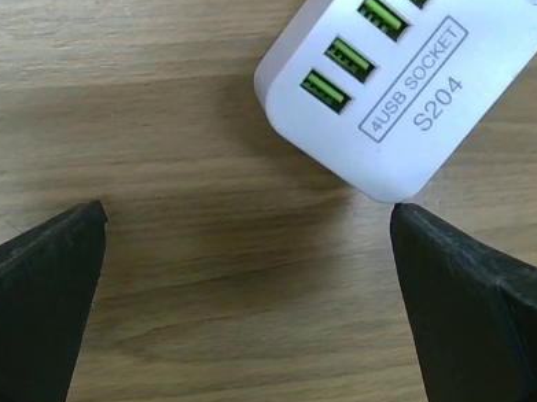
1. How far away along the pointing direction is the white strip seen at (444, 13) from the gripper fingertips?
About 2.5cm, forward only.
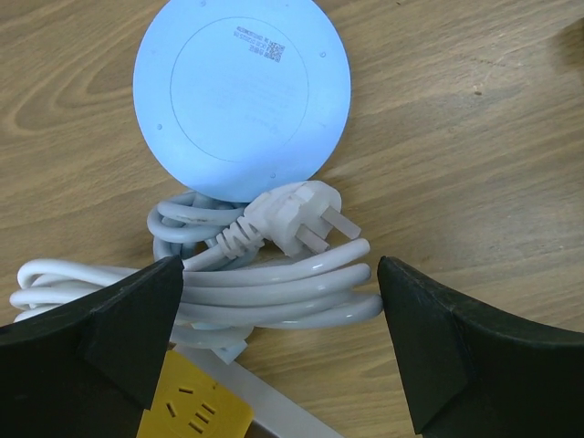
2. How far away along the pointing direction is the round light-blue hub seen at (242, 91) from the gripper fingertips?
About 6.7cm, forward only.
